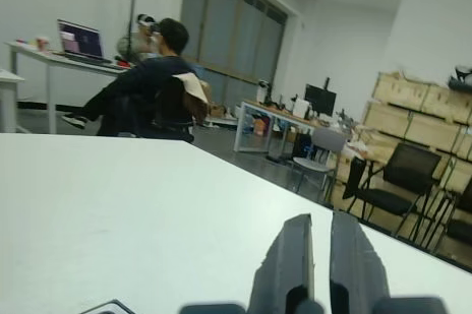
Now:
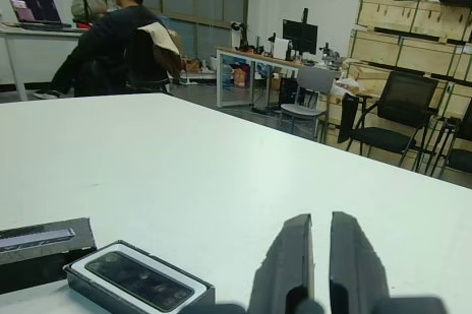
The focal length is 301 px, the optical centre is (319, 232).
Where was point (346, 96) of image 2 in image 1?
[355, 158]
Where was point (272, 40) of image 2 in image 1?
[293, 100]
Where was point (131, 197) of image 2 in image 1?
[134, 249]
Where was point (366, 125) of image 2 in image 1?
[371, 186]
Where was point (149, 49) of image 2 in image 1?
[179, 94]
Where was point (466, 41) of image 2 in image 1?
[470, 124]
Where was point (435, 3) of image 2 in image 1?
[445, 89]
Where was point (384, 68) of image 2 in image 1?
[392, 138]
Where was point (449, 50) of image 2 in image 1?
[454, 129]
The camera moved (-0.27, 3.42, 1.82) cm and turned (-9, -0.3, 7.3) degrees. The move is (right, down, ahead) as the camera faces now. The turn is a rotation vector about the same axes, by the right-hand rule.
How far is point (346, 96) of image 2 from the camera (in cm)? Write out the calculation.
In image 1: (355, 158)
Lens distortion: small
With the camera's turn undone = (355, 158) rotated by (9, 0.3, -7.3) degrees = (345, 101)
Shift in y = 101 - 96 = 5 px, too small to triangulate
Estimated depth ~ 219.7 cm
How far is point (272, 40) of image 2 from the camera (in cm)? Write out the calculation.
In image 1: (293, 100)
Lens distortion: small
With the camera's turn undone = (293, 100) rotated by (9, 0.3, -7.3) degrees = (271, 44)
Shift in y = 44 - 40 = 4 px, too small to triangulate
Estimated depth ~ 356.6 cm
